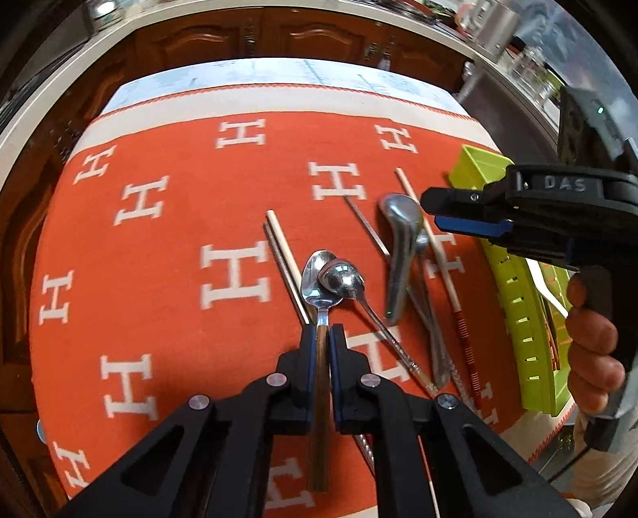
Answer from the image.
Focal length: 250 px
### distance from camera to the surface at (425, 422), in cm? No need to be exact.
6 centimetres

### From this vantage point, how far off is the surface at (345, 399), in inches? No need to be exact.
3 inches

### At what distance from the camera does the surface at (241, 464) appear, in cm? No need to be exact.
4 centimetres

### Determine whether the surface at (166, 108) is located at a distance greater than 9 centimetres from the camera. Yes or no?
yes

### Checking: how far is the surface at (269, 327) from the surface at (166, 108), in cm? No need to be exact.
28 centimetres

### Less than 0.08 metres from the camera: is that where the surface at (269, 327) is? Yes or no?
no

